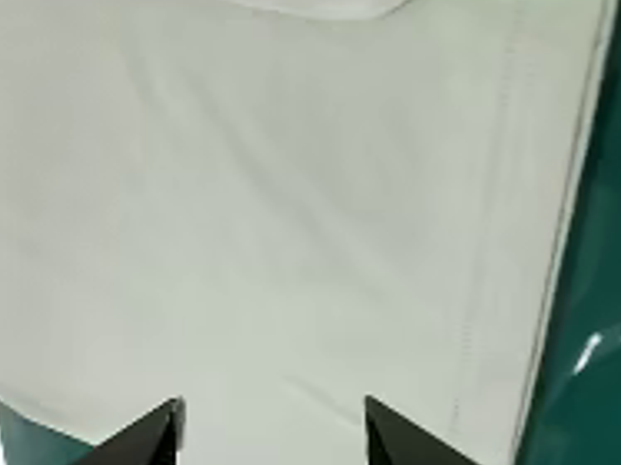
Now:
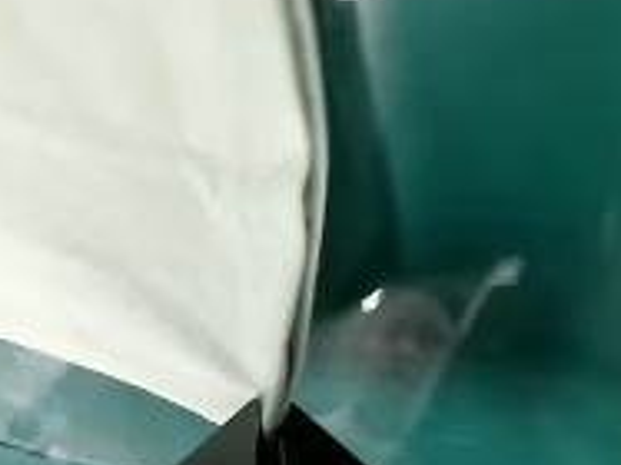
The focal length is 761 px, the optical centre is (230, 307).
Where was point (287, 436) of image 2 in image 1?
on the gripper
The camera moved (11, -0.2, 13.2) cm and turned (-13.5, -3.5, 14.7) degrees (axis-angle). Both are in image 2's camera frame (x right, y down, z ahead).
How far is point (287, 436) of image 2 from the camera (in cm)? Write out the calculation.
Same point in image 1: it moves with the camera, so can't triangulate
Depth ≈ 14.2 cm
